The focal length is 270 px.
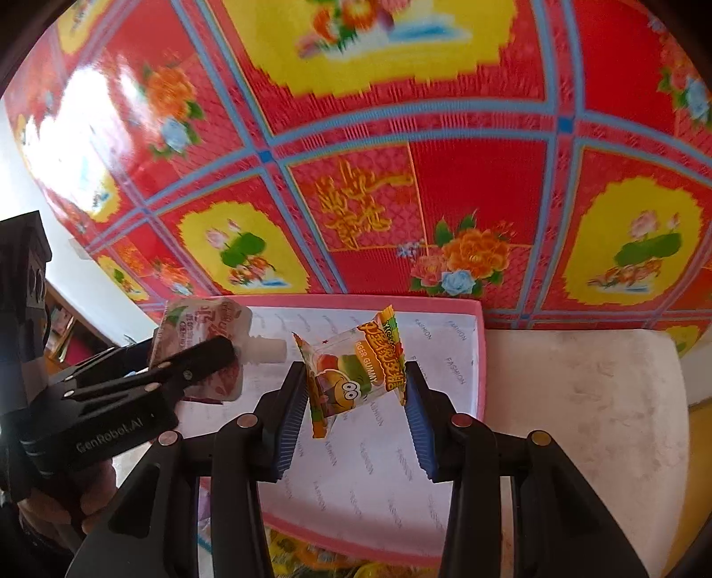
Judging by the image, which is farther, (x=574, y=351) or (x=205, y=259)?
(x=205, y=259)

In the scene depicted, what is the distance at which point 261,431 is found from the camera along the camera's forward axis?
7.0 cm

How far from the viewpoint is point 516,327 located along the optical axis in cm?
19.3

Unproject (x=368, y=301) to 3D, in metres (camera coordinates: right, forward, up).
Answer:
(0.009, 0.209, -0.003)

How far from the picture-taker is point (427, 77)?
0.079 meters

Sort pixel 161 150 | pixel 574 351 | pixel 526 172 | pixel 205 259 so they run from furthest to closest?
pixel 205 259 > pixel 574 351 > pixel 161 150 > pixel 526 172

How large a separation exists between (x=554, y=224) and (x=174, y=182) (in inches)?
9.48

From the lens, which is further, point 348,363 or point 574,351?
point 574,351

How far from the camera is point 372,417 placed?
0.581 feet

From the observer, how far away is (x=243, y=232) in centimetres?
18.1

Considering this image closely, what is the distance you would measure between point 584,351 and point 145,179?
36.0cm

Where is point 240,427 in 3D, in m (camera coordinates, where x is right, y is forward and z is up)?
(-0.034, 0.068, -0.038)

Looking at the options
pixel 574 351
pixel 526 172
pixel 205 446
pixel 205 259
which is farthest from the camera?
pixel 205 259

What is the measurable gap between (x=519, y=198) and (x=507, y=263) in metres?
0.047

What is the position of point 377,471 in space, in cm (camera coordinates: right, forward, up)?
(1.3, 15.2, -11.3)

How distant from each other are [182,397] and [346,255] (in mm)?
130

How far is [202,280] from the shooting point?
24.9 centimetres

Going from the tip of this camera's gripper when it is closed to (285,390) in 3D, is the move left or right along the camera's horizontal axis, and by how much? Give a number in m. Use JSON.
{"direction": "left", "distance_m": 0.026}

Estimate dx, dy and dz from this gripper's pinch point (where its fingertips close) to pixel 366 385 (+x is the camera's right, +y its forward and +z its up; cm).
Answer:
(0.3, -2.5, 0.2)

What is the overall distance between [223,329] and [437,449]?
14.2 cm

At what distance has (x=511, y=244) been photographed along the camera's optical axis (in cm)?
13.5

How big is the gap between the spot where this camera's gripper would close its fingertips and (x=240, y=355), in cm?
7.7

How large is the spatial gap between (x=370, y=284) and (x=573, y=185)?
0.484ft

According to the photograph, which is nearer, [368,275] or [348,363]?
[348,363]

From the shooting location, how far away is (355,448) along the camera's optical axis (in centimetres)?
16.6

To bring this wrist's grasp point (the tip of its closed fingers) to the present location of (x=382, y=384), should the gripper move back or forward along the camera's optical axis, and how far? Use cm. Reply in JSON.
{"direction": "back", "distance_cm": 2.5}

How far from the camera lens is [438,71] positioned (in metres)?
0.076
